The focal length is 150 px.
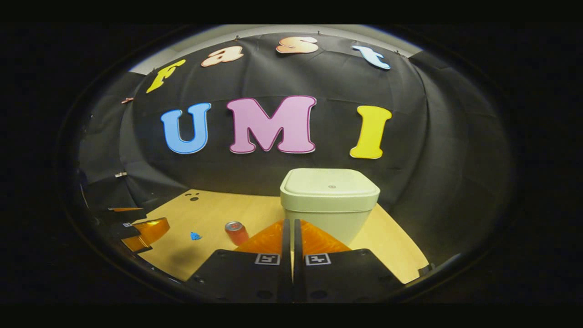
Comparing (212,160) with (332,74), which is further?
(212,160)

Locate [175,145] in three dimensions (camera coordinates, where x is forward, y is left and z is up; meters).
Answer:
(0.573, 0.621, 0.137)

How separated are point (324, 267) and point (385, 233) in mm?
557

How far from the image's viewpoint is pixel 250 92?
50.0 cm

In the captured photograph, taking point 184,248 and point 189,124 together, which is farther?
point 189,124

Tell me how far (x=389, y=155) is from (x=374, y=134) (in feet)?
0.55

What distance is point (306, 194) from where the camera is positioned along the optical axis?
26.9 centimetres

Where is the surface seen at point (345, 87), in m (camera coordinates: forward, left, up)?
(0.476, -0.221, 0.371)

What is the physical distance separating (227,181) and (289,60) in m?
0.75

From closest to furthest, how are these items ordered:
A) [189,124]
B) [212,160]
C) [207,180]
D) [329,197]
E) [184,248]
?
1. [329,197]
2. [184,248]
3. [189,124]
4. [212,160]
5. [207,180]

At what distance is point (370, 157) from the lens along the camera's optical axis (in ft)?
2.07

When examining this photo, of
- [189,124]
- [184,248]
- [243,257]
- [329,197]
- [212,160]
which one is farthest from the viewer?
[212,160]

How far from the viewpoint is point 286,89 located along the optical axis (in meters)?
0.49

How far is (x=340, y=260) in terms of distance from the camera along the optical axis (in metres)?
0.07

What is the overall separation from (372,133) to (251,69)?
61.6 centimetres

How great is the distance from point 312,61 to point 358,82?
8.54 inches

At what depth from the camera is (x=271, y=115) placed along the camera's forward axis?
0.55 meters

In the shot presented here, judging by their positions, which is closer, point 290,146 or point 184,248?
point 184,248

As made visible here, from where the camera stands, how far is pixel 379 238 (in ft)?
1.34

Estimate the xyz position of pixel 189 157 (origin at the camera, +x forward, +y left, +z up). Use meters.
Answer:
(0.648, 0.565, 0.064)

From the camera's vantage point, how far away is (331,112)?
533mm

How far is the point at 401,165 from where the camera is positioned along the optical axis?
0.64 meters

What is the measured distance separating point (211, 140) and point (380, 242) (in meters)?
0.87
